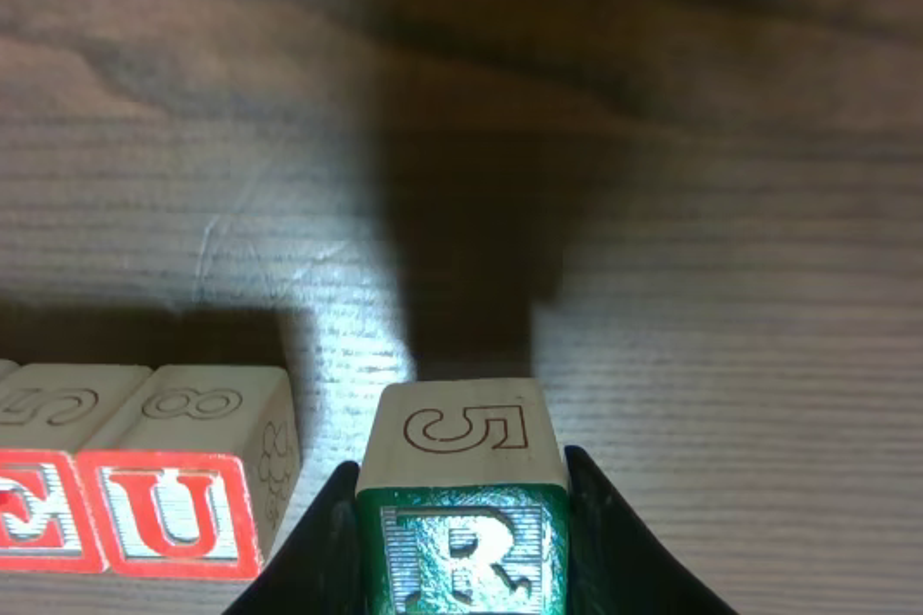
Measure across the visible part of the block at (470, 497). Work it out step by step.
True size ~ 2.9 cm
Edges: (357, 497), (567, 497)
Size in pixels = 567 - 357 = 210 px
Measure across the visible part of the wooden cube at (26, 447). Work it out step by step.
True size ~ 4.1 cm
Edges: (23, 571), (28, 366)
Size in pixels = sqrt((28 - 23)**2 + (571 - 366)**2) = 205 px
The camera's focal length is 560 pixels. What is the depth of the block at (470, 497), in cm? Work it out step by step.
Depth = focal length * true size / size in pixels = 560 * 2.9 / 210 = 7.7 cm
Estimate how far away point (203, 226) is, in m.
0.112
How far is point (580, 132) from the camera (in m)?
0.104
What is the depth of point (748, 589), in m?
0.147
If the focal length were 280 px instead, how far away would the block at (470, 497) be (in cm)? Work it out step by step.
Depth = focal length * true size / size in pixels = 280 * 2.9 / 210 = 3.9 cm
